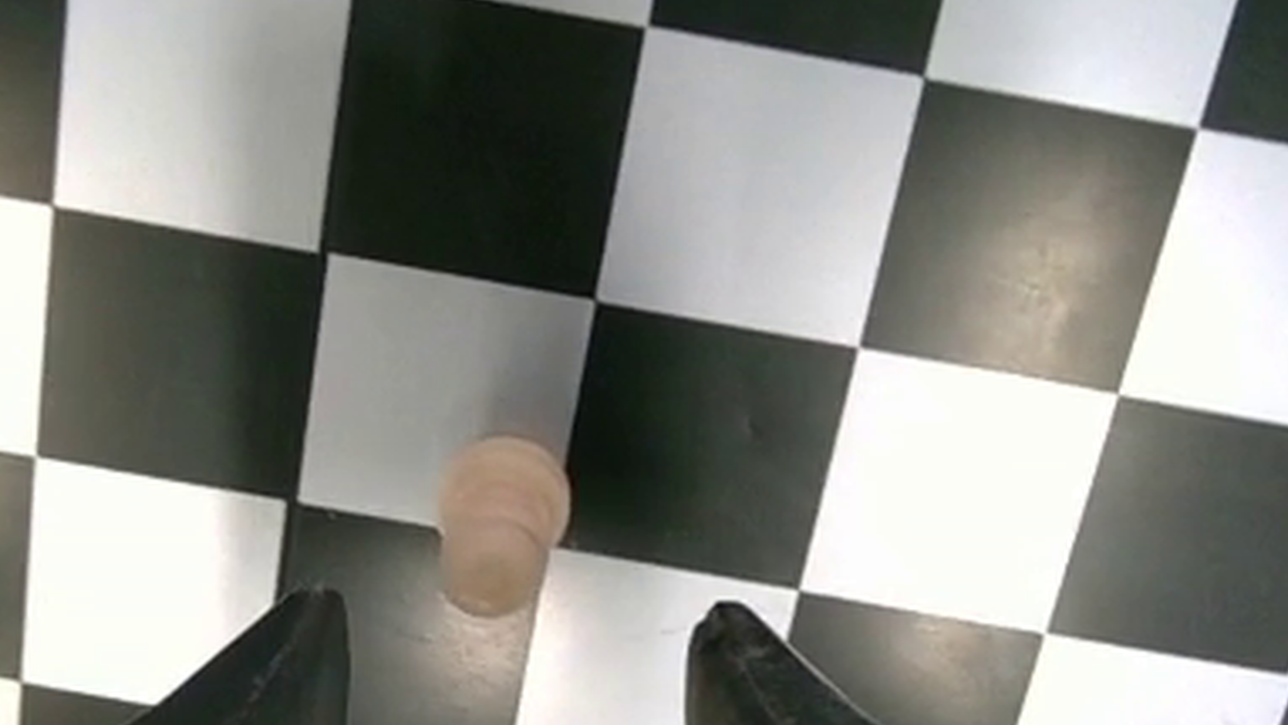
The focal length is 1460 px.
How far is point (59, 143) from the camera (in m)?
0.17
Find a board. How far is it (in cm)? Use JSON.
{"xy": [834, 65], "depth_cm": 16.3}
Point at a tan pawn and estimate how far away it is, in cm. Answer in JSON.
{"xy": [507, 494], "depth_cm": 16.8}
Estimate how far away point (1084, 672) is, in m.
0.18
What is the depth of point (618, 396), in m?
0.17
